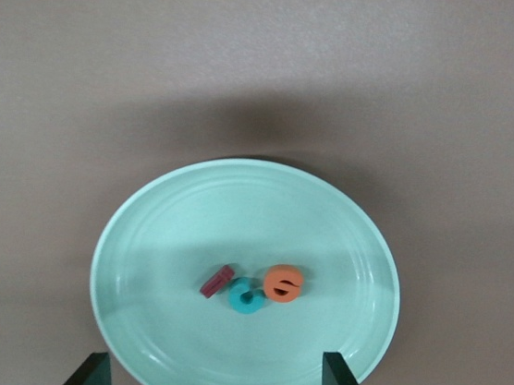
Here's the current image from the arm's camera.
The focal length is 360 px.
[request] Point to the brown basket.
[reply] Brown basket not visible
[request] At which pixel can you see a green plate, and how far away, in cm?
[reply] (155, 240), 23.1 centimetres
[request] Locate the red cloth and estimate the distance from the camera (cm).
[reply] Red cloth not found
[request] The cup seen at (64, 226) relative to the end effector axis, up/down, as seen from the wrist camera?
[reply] Can't see any cup
